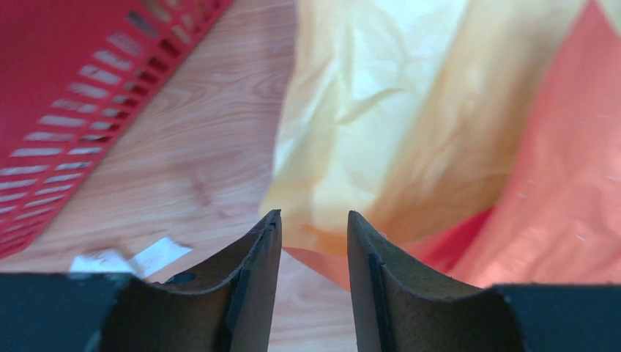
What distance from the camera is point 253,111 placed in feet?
1.030

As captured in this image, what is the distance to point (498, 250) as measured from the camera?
0.264 m

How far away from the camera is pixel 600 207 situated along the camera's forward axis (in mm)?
262

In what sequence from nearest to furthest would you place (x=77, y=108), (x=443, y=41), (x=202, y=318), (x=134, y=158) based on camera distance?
(x=202, y=318) → (x=77, y=108) → (x=443, y=41) → (x=134, y=158)

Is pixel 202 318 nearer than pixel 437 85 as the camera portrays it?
Yes

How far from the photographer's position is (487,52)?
29.9 cm

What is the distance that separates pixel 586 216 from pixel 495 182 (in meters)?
0.074

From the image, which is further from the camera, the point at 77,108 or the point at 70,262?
the point at 70,262

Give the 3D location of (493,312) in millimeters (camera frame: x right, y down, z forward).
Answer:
(19, 14, 33)

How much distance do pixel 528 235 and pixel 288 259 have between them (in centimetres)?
21.5

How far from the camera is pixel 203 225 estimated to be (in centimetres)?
31.9

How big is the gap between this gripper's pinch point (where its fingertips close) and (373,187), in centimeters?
16.5

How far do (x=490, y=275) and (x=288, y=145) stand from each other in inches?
8.29

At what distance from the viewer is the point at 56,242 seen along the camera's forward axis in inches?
12.84

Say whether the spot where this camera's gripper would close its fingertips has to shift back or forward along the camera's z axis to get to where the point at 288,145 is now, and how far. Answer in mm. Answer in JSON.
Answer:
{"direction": "forward", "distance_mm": 156}

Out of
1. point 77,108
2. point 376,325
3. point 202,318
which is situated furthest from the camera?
point 77,108

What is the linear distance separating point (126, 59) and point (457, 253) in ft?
1.010

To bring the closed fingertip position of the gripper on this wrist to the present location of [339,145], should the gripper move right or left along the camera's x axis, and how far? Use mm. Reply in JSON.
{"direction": "right", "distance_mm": 23}

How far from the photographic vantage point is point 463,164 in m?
0.297

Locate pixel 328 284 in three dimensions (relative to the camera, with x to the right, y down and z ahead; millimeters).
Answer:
(12, 105, 316)

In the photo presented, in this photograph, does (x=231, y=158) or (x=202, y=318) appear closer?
(x=202, y=318)

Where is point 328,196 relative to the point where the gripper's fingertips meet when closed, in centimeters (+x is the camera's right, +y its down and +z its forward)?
(1.3, 0.0, 15.5)

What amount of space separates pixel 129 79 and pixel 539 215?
36.0 centimetres

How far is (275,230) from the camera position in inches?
4.78

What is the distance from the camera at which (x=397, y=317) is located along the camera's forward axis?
61mm

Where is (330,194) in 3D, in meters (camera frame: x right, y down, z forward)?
(0.014, 0.015, 0.305)

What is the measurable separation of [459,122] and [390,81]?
0.076m
